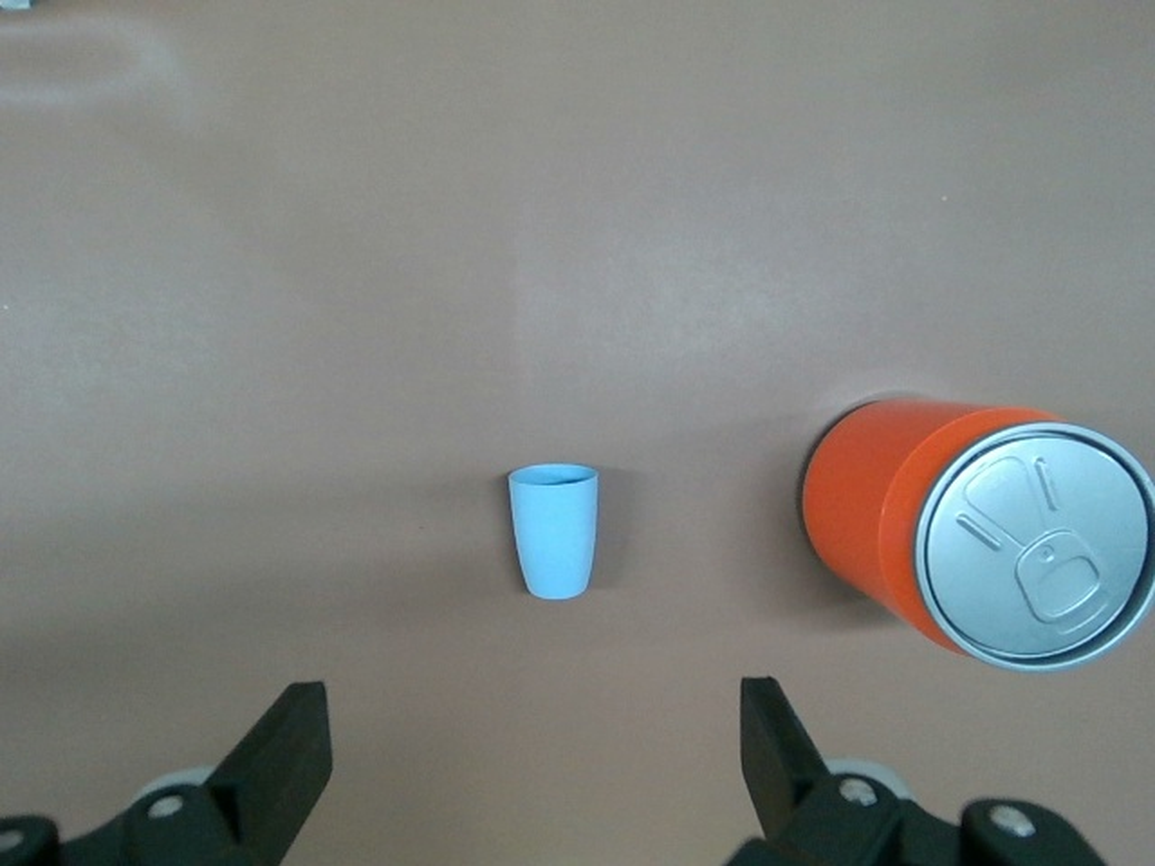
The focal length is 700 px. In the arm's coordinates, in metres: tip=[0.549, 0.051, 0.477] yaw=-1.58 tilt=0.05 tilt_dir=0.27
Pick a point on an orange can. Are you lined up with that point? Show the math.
Orange can: pixel (993, 522)
Where the gripper would land: (572, 462)
Offset right in the picture ≈ 0.278 m
Offset up in the picture ≈ -0.020 m
Picture right, in the arm's axes = (cos(yaw), sin(yaw)) = (cos(-1.58), sin(-1.58)) = (-0.009, -1.000)
Picture up, in the arm's axes = (-sin(yaw), cos(yaw)) = (1.000, -0.009)
Move = offset right × picture right + offset up × picture up = 0.278 × (-0.009, -1.000) + (-0.020) × (1.000, -0.009) = (-0.023, -0.278) m
Target = tip + move = (0.549, 0.051) + (-0.023, -0.278) = (0.526, -0.227) m
Length of the move = √((-0.023)² + (-0.278)²) = 0.279 m
Lined up (within 0.02 m)? 0.279 ≥ 0.02, so no
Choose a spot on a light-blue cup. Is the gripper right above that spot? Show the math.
Light-blue cup: pixel (551, 495)
Where the gripper would land: (572, 462)
Offset right in the picture ≈ -0.016 m
Offset up in the picture ≈ -0.021 m
Picture right, in the arm's axes = (cos(yaw), sin(yaw)) = (cos(-1.58), sin(-1.58)) = (-0.009, -1.000)
Picture up, in the arm's axes = (-sin(yaw), cos(yaw)) = (1.000, -0.009)
Move = offset right × picture right + offset up × picture up = -0.016 × (-0.009, -1.000) + (-0.021) × (1.000, -0.009) = (-0.021, 0.016) m
Target = tip + move = (0.549, 0.051) + (-0.021, 0.016) = (0.528, 0.067) m
Length of the move = √((-0.021)² + 0.016²) = 0.026 m
Lined up (within 0.02 m)? 0.026 ≥ 0.02, so no
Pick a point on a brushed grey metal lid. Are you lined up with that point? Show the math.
Brushed grey metal lid: pixel (1033, 549)
Where the gripper would land: (572, 462)
Offset right in the picture ≈ 0.305 m
Offset up in the picture ≈ -0.038 m
Picture right, in the arm's axes = (cos(yaw), sin(yaw)) = (cos(-1.58), sin(-1.58)) = (-0.009, -1.000)
Picture up, in the arm's axes = (-sin(yaw), cos(yaw)) = (1.000, -0.009)
Move = offset right × picture right + offset up × picture up = 0.305 × (-0.009, -1.000) + (-0.038) × (1.000, -0.009) = (-0.041, -0.305) m
Target = tip + move = (0.549, 0.051) + (-0.041, -0.305) = (0.508, -0.254) m
Length of the move = √((-0.041)² + (-0.305)²) = 0.308 m
Lined up (within 0.02 m)? 0.308 ≥ 0.02, so no
